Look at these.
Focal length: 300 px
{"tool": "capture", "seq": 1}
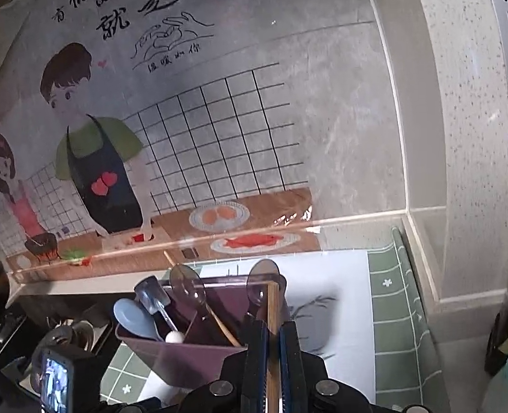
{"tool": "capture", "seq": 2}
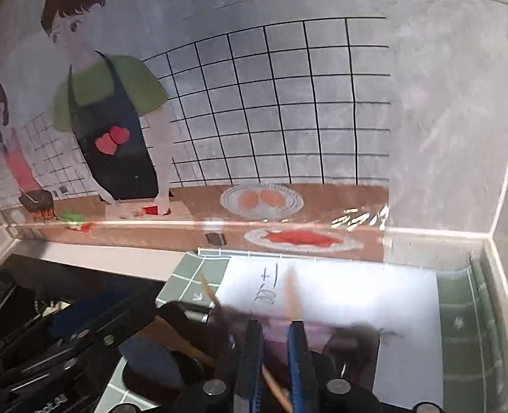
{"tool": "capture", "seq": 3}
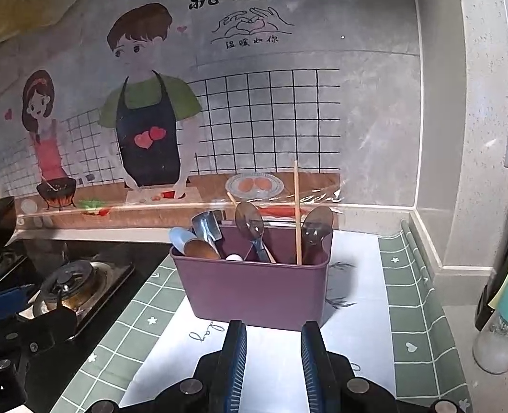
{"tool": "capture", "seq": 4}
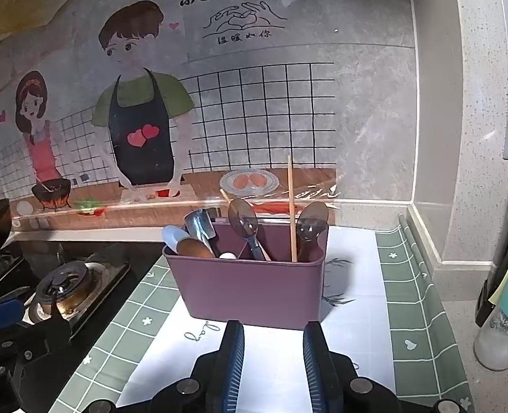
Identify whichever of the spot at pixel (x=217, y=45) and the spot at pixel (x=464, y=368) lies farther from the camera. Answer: The spot at pixel (x=217, y=45), it's more distant.
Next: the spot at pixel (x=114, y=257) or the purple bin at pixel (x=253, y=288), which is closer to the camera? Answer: It looks like the purple bin at pixel (x=253, y=288) is nearer.
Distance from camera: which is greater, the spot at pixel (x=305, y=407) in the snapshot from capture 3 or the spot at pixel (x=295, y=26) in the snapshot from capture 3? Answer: The spot at pixel (x=295, y=26) in the snapshot from capture 3 is further away.
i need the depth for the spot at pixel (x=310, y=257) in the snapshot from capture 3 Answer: I'd say 35.5 cm.
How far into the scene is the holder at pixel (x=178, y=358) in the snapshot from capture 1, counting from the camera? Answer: Close to 26.5 cm.
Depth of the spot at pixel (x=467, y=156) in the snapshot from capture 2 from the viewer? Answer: Roughly 26.2 cm.
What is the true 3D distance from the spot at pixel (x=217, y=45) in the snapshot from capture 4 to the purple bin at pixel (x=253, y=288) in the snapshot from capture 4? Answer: Looks like 42.6 cm.
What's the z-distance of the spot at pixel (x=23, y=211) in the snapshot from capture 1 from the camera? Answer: 67.3 cm or so.
